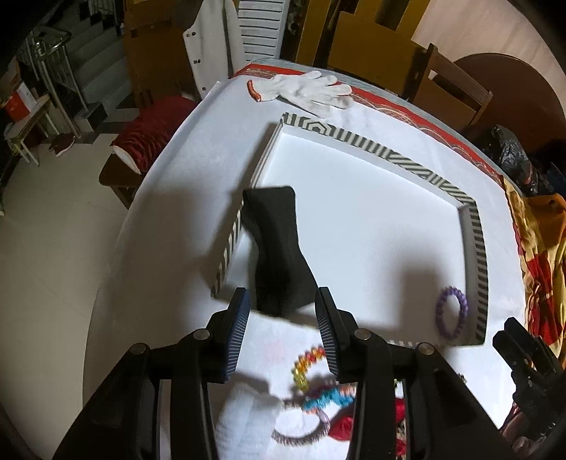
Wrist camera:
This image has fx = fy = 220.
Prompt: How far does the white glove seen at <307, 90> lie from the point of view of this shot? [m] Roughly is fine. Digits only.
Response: 0.31

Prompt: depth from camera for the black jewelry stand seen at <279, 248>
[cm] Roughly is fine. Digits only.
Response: 17

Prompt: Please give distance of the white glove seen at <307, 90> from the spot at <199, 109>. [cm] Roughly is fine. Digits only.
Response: 18

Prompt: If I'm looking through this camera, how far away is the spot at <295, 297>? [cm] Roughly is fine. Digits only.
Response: 17

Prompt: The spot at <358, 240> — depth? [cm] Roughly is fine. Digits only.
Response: 22

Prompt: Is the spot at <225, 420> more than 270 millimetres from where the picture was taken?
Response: No

